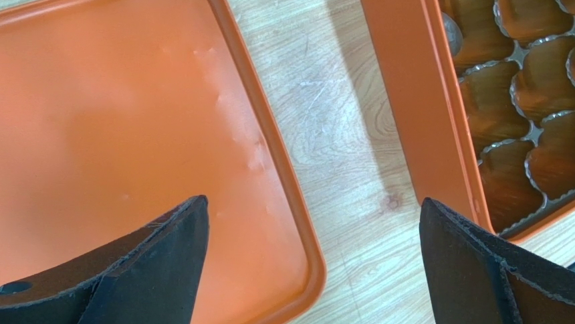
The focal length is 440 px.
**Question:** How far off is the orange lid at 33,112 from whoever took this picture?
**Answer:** The camera is 19.3 centimeters from the orange lid at 33,112.

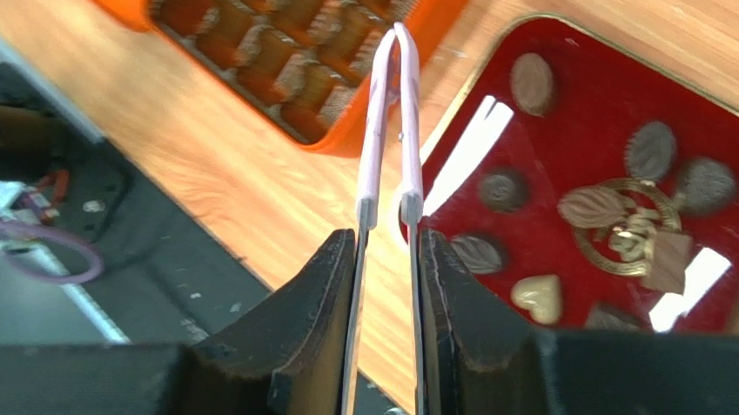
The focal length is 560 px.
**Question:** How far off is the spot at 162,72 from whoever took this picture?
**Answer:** The camera is 45.4 centimeters from the spot at 162,72.

